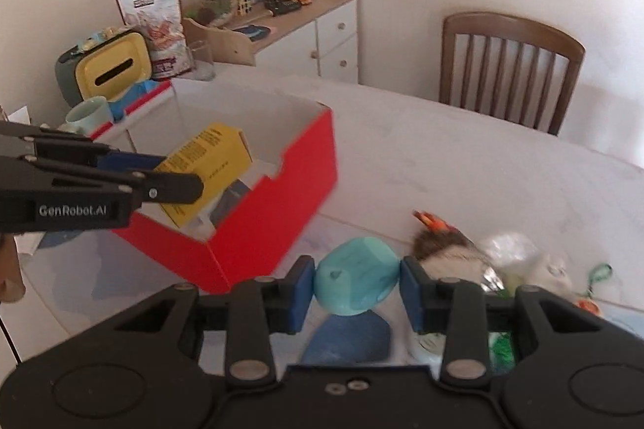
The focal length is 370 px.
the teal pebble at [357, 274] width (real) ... 34 mm.
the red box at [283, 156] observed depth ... 333 mm.
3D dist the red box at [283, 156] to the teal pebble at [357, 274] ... 220 mm.
